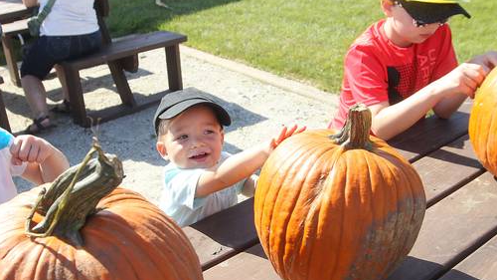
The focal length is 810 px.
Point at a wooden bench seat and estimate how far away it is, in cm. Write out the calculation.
Pixel: (107, 56)
Endpoints: (6, 64), (181, 70)
Size in pixels = √((181 − 6)² + (70 − 64)²) = 175 px
Real size ≈ 80.6 cm
Distance from the camera = focal length × real size ÷ size in pixels = 810 × 80.6 ÷ 175 = 373.1 cm
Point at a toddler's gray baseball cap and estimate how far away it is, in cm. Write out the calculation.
Pixel: (186, 103)
Endpoints: (157, 107), (225, 109)
Size in pixels = √((225 − 157)² + (109 − 107)²) = 68 px
Real size ≈ 14.0 cm
Distance from the camera = focal length × real size ÷ size in pixels = 810 × 14.0 ÷ 68 = 166.8 cm
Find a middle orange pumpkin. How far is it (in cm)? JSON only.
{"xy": [337, 208], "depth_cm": 127.3}
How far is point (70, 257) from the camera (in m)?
1.020
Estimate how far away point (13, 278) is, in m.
1.017
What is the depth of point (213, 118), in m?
1.692
